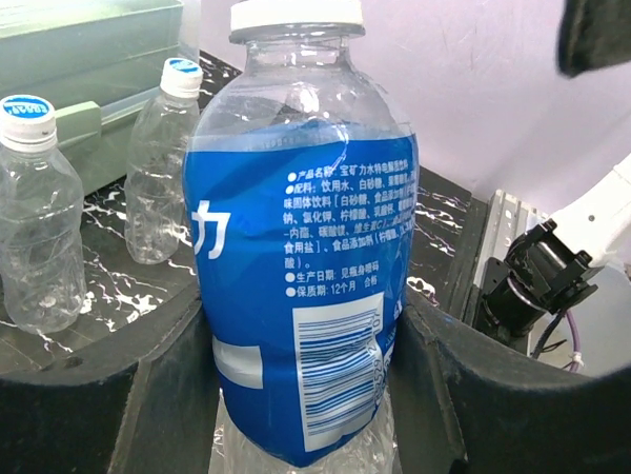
For someone facing the lens head-on, which arm, right or left, could reach the plain bottle near 33,192 without crossing their body?
right
If objects in the photo were listed from top to bottom, which of the plain bottle near 33,192 or the blue-and-white cap near 181,73 would come later?
the plain bottle
Once the picture is rotated 180 degrees, which would have the smaller top-origin y pixel value, the blue-and-white cap near 181,73 or the plain bottle near 33,192?
the plain bottle
If the blue-and-white cap near 181,73 stays put and the plain bottle near 33,192 is nudged so they separate, which way is the plain bottle near 33,192 nudged, left or right, as the camera sees it?
left
When grasped by the same hand, would the plain bottle near 33,192 stick out further from the fingers than the blue-and-white cap near 181,73?
yes
